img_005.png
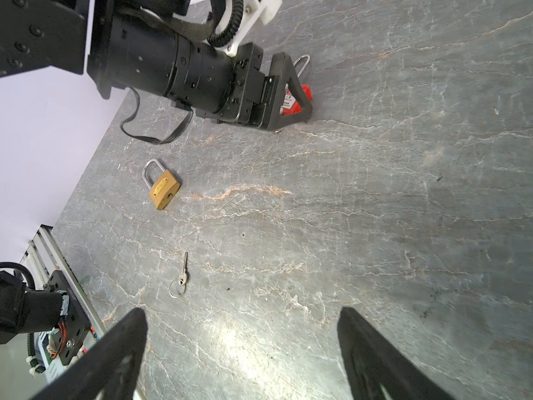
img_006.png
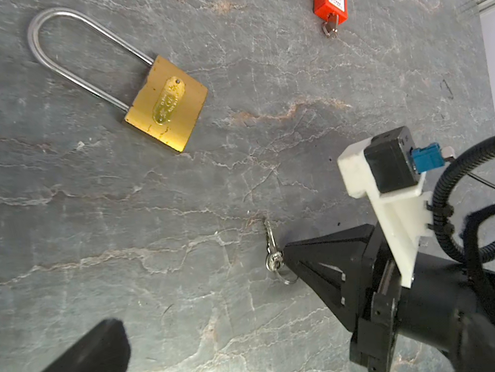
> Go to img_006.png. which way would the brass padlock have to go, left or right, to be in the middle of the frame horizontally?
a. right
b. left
a
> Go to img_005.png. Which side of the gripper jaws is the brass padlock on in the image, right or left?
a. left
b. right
a
